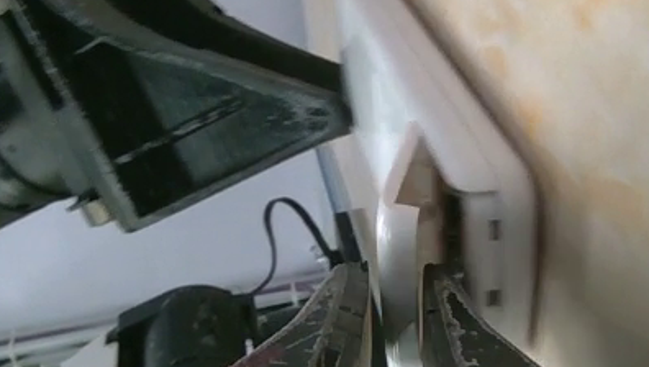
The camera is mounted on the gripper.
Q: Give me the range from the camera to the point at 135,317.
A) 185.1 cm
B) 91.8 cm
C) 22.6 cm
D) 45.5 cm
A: D
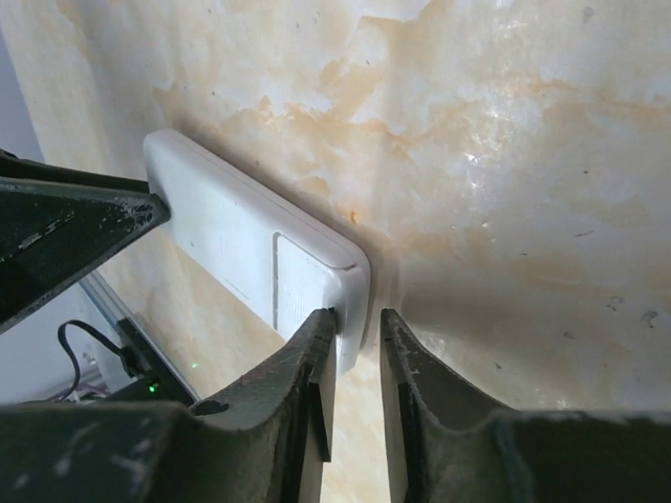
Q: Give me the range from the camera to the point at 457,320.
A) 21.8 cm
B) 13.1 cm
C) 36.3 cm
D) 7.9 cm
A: B
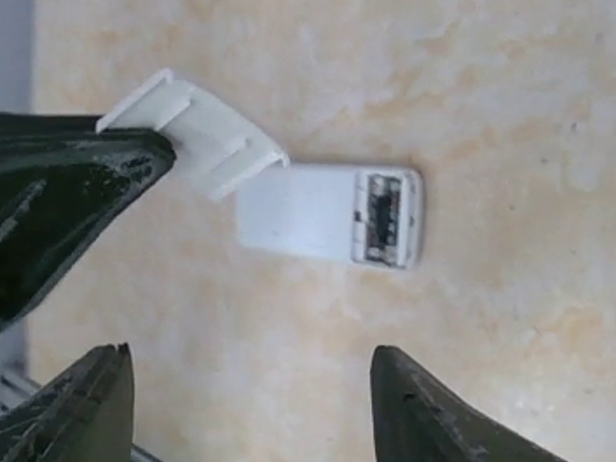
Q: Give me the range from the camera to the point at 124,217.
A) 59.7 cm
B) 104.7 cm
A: A
